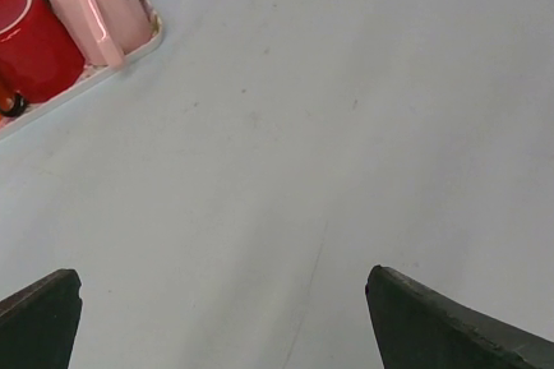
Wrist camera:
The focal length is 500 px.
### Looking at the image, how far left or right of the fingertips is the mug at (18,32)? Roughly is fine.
Centering the tool tip on the mug at (18,32) calls for a sideways translation of 20 cm to the left.

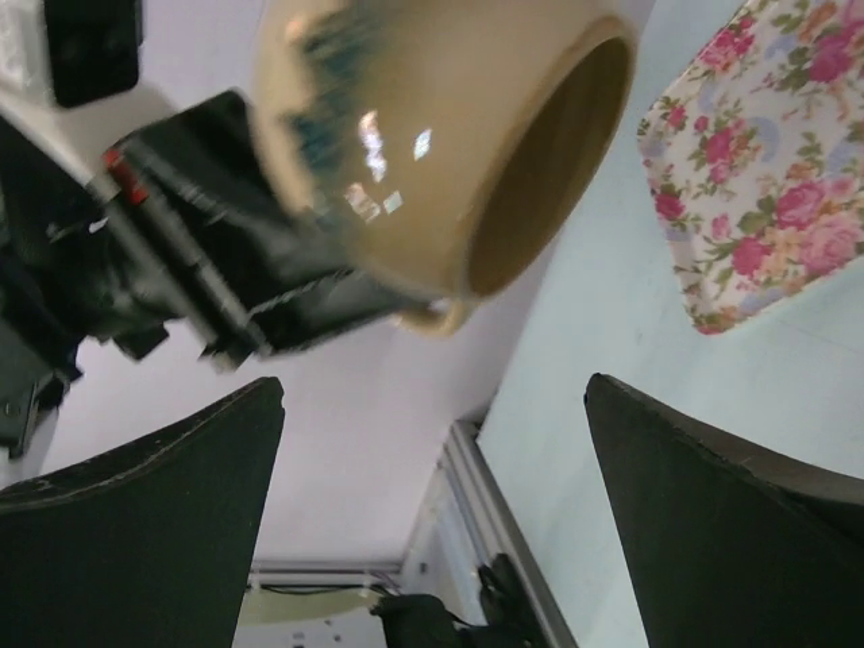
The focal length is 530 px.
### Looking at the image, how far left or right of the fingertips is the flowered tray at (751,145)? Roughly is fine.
Centering the tool tip on the flowered tray at (751,145) calls for a sideways translation of 21 cm to the right.

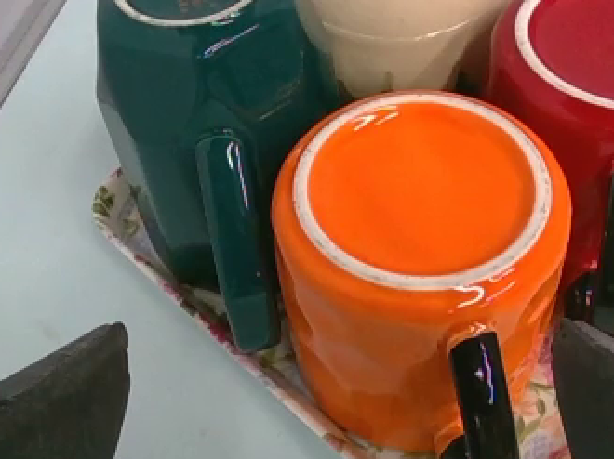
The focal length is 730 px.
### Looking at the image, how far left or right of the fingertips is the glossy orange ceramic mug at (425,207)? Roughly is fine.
Centering the tool tip on the glossy orange ceramic mug at (425,207) calls for a sideways translation of 2 cm to the right.

